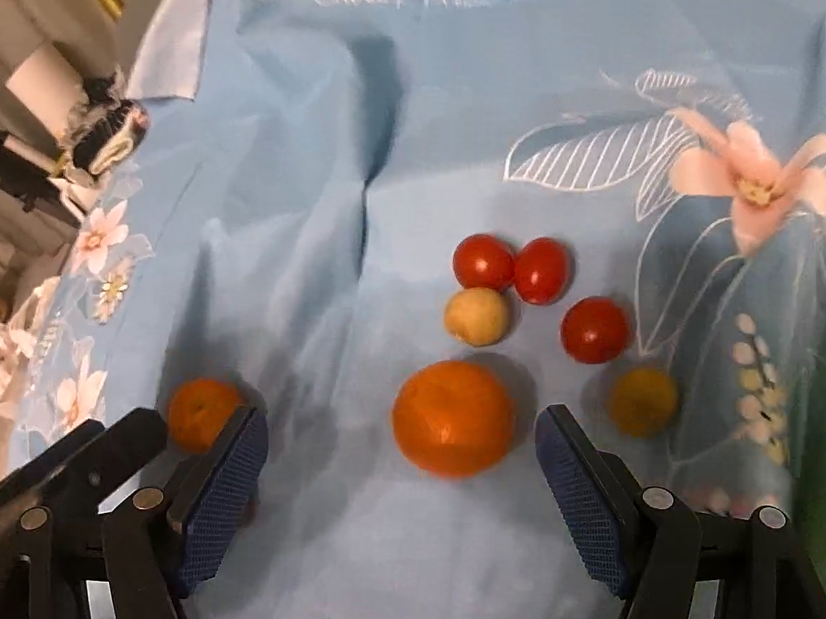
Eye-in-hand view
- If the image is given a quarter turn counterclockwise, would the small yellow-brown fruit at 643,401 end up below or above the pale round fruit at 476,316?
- Above.
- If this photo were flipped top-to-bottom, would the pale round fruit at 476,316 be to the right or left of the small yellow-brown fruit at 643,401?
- Left.
